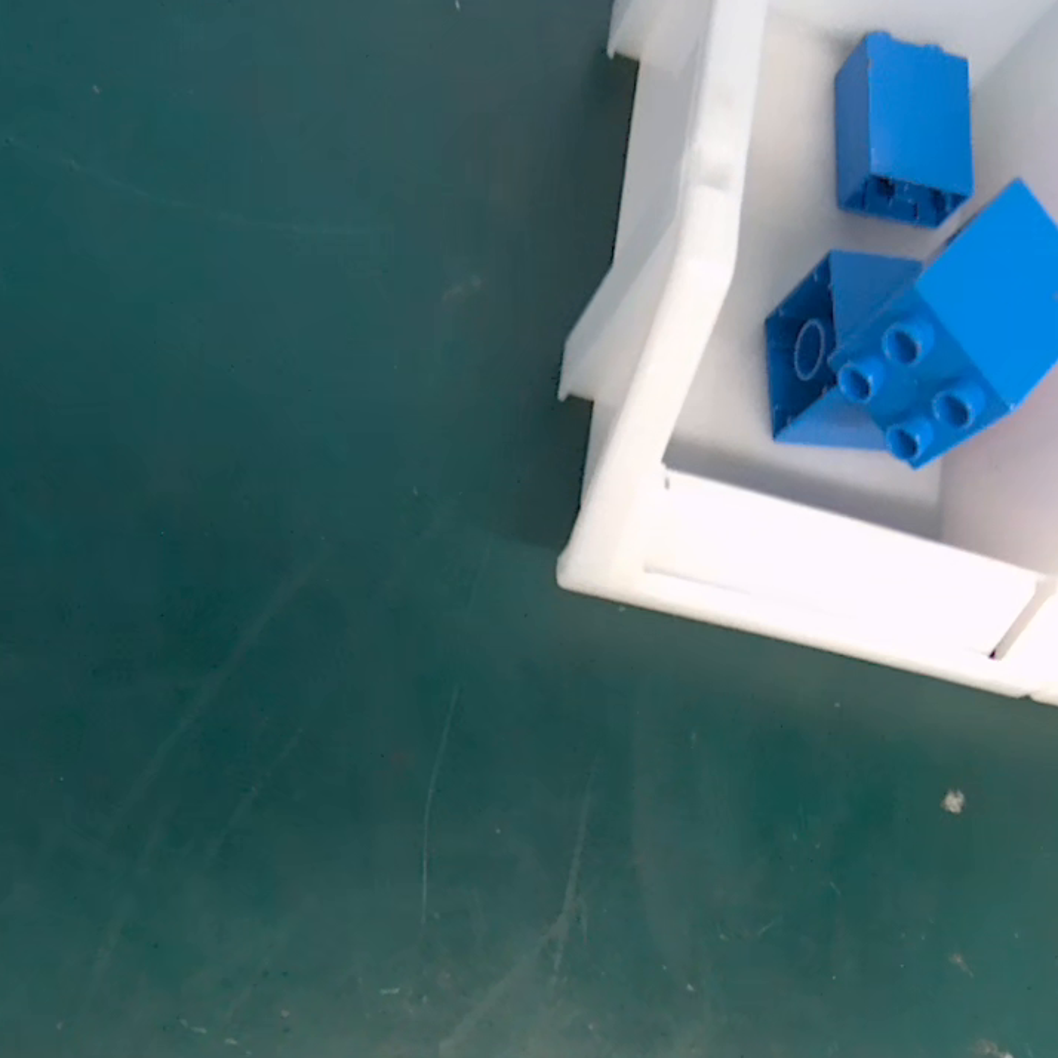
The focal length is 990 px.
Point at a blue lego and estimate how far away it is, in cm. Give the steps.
Pixel: (897, 88)
Edge pixels: (836, 129), (971, 129)
Span in pixels = 971 - 836 = 135 px
True span ≈ 3.6 cm
Depth = focal length × true span / span in pixels = 990 × 3.6 / 135 = 26.4 cm
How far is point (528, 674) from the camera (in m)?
0.23
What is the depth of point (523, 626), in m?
0.23
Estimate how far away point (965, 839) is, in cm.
25.9
